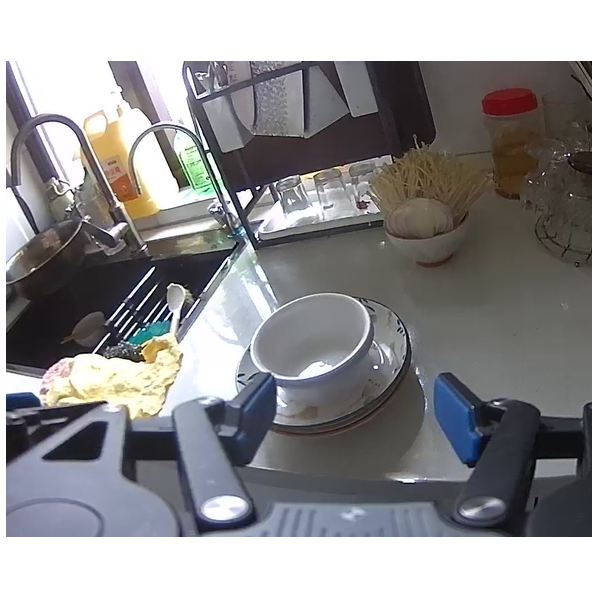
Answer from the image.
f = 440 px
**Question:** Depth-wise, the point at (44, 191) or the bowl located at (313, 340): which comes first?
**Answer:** The bowl located at (313, 340) is nearer the lens.

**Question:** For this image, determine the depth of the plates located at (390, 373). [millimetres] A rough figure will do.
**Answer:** Roughly 414mm.

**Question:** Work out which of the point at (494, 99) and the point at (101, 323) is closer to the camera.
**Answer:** That's the point at (494, 99).

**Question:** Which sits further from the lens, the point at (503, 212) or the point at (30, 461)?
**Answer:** The point at (503, 212).

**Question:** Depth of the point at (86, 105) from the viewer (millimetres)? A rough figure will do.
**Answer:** Approximately 994mm.

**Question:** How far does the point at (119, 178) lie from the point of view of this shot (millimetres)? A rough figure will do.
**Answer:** Estimated at 992mm.

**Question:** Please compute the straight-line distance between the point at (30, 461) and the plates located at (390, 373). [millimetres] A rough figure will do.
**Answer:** About 377mm apart.

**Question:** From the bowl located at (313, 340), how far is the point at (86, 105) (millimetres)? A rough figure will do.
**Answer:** roughly 962mm

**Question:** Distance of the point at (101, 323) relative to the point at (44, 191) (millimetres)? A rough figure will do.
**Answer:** Roughly 554mm in a straight line.

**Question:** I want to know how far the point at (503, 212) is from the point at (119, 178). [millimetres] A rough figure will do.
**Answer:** Approximately 864mm.

